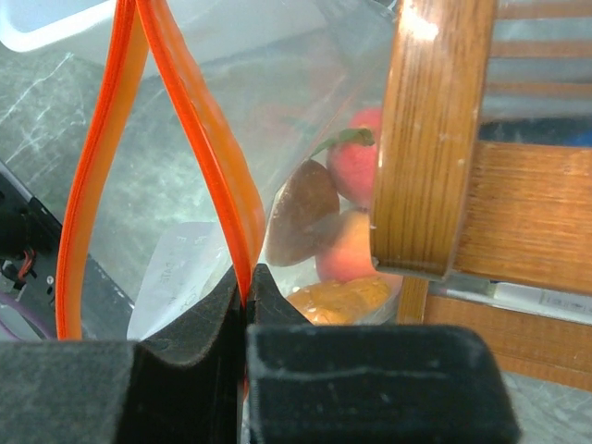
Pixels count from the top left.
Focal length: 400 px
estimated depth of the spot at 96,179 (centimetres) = 13.1
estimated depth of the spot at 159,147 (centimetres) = 42.4
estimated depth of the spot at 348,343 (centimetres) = 3.3
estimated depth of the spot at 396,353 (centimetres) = 3.3
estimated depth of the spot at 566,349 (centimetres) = 17.0
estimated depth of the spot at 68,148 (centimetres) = 46.6
